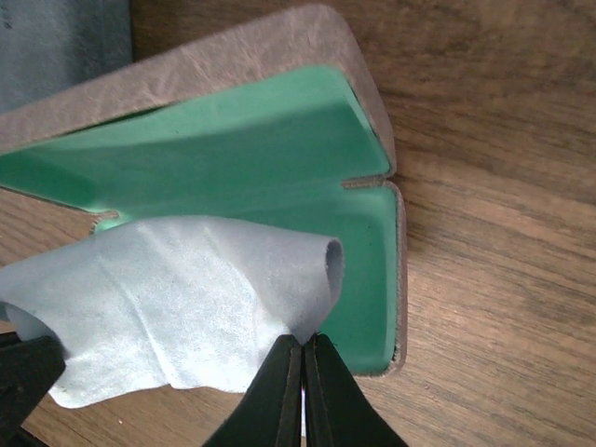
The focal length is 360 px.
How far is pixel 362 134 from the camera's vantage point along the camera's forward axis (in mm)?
111

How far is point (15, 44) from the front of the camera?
0.148 metres

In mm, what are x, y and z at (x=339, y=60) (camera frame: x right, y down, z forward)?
(9, -33, 74)

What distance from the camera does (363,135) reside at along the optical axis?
111 mm

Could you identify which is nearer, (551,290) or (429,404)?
(551,290)

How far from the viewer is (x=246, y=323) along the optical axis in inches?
4.56

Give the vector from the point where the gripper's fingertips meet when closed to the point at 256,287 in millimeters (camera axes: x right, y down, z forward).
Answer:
(-13, -16, 8)

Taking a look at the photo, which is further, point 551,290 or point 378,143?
point 551,290

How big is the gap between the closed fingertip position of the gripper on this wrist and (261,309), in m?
0.018

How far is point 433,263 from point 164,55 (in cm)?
11.7

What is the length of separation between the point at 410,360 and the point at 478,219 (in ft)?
0.230

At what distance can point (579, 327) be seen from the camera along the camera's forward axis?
129 millimetres

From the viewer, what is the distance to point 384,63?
129 millimetres

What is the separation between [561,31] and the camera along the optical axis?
10.7cm

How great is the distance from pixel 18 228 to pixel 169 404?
0.522 ft

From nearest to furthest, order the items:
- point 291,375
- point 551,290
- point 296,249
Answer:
point 291,375
point 296,249
point 551,290

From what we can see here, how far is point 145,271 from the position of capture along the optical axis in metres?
0.125

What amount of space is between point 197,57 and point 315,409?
0.263ft

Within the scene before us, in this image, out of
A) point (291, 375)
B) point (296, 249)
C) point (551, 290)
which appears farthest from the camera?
point (551, 290)

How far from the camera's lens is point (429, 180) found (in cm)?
13.4

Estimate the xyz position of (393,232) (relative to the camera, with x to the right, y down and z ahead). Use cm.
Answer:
(3.4, 0.3, 12.9)

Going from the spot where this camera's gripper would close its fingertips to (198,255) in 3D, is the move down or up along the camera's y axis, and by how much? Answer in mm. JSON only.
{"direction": "up", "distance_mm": 24}

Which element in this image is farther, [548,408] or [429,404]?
[429,404]

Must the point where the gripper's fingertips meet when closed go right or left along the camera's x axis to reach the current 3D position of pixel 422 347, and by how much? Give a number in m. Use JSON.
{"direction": "right", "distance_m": 0.053}

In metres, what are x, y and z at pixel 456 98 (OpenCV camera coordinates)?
(0.055, -0.043, 0.123)

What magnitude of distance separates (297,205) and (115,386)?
102mm

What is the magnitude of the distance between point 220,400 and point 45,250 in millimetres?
154
